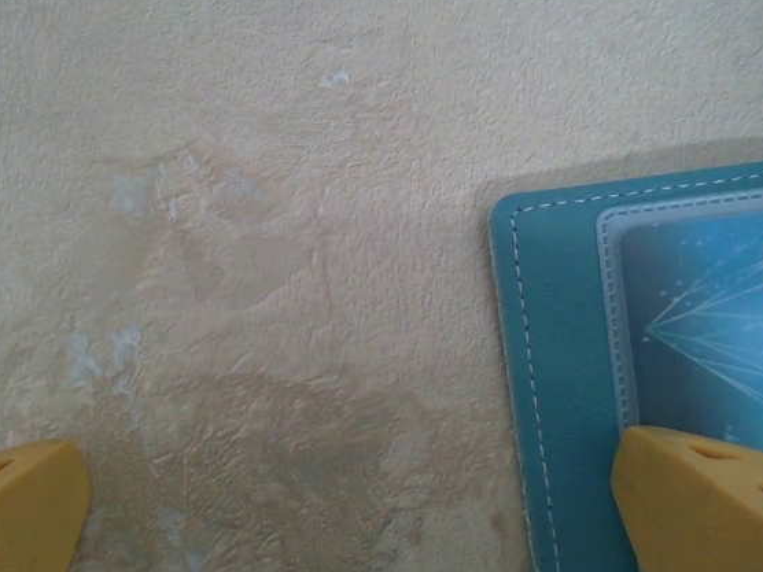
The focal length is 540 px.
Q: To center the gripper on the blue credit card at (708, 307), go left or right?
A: Right
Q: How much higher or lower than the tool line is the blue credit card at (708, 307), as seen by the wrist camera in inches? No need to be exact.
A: Up: 1 inch
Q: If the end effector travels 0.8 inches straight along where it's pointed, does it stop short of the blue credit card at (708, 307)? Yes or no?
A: No
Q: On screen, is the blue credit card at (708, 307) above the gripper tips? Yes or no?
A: Yes
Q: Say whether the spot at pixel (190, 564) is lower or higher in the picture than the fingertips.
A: Lower
